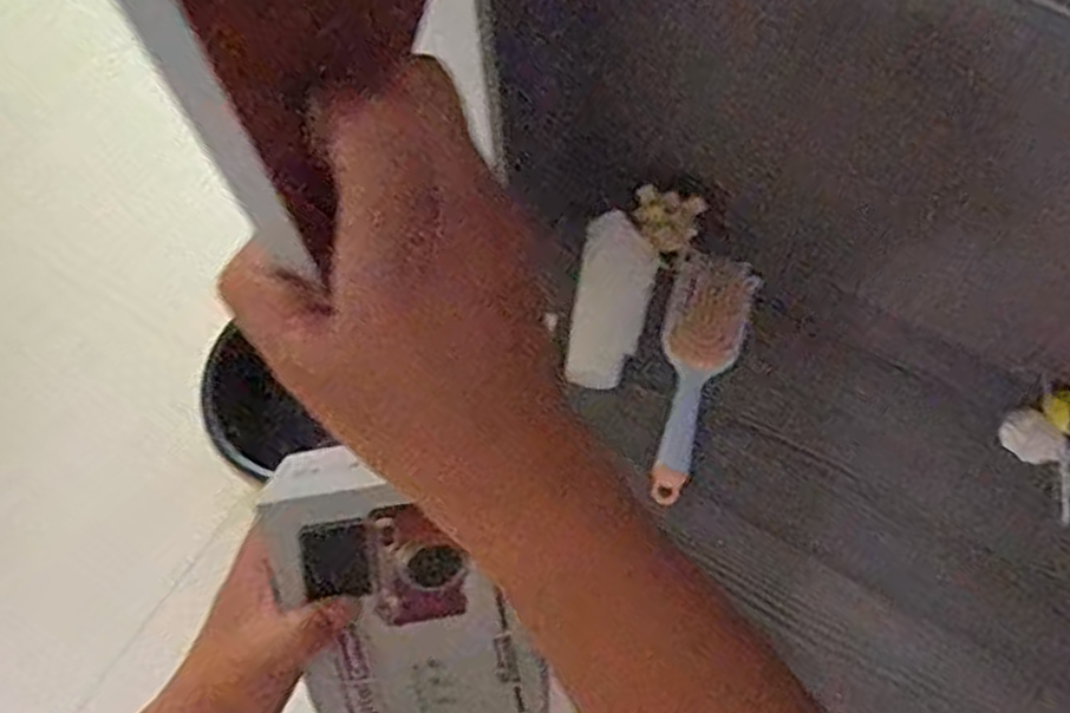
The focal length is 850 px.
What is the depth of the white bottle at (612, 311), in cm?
73.8
